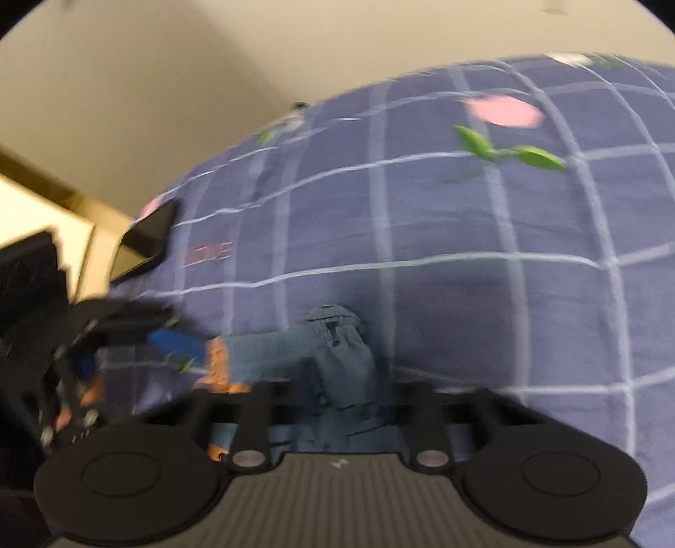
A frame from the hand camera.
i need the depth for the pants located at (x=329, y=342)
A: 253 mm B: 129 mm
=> B: 129 mm
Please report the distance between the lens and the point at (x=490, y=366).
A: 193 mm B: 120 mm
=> B: 120 mm
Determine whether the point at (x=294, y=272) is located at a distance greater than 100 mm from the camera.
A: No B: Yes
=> B: Yes
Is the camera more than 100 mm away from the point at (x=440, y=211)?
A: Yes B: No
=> A: Yes
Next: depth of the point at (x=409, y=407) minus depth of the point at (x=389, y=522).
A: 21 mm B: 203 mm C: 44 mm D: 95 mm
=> C: 44 mm
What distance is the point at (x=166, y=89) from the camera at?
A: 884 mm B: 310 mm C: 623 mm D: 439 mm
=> C: 623 mm
